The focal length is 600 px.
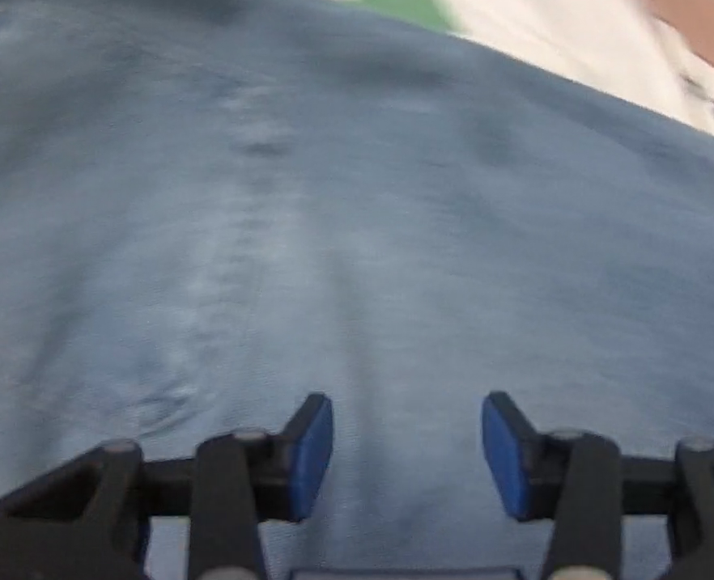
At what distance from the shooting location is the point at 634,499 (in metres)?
0.09

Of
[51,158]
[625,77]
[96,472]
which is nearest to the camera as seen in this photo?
[96,472]

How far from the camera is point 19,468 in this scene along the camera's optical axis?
20.2 cm

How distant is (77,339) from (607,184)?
0.773ft

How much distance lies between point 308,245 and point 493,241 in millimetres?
78

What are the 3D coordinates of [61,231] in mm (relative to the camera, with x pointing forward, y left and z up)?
(223, 121, 22)

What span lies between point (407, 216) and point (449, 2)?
0.14 meters

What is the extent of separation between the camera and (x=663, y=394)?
238 mm

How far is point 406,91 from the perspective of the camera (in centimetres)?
24.5

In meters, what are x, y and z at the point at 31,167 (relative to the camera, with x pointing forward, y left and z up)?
(0.209, 0.130, 0.046)

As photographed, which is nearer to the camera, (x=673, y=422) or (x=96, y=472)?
(x=96, y=472)

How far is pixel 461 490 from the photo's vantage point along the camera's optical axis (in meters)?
0.23

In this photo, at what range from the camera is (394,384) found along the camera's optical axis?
235 millimetres

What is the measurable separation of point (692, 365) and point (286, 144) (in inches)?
8.00

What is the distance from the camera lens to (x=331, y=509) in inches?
8.52

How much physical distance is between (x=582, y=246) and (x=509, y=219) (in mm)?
35

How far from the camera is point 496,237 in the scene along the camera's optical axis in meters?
0.25

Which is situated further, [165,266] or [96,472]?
[165,266]

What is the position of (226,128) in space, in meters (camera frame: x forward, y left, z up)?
(0.232, 0.053, 0.064)

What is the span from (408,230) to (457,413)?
0.08 metres

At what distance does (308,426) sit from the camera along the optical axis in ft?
0.38

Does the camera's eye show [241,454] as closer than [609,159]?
Yes

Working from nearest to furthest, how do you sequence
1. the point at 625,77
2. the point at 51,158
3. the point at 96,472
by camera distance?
the point at 96,472
the point at 51,158
the point at 625,77
